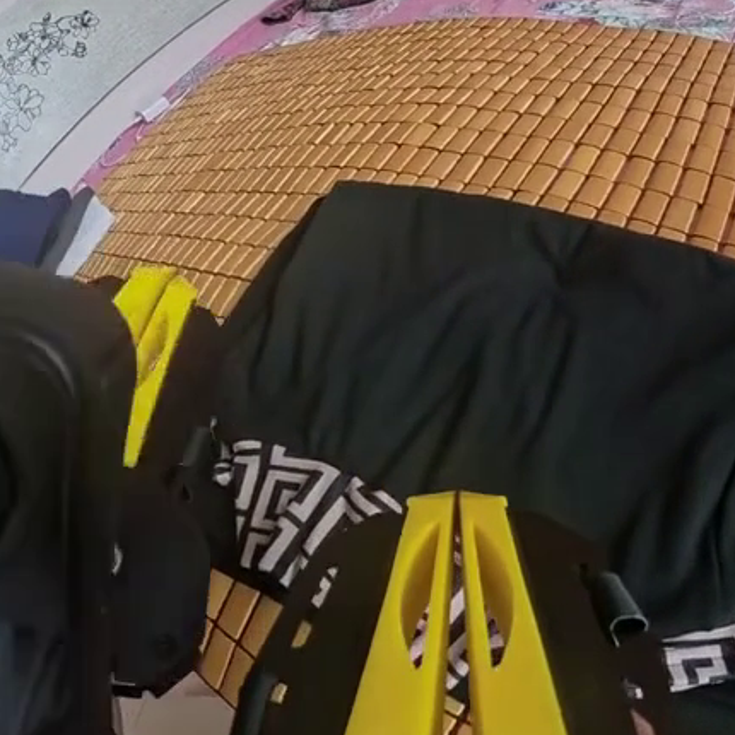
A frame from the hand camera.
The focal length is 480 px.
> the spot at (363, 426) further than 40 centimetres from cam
no
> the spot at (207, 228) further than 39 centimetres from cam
yes
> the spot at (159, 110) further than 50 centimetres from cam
yes
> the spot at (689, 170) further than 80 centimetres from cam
no
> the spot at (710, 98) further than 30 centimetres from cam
yes
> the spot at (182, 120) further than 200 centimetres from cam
no
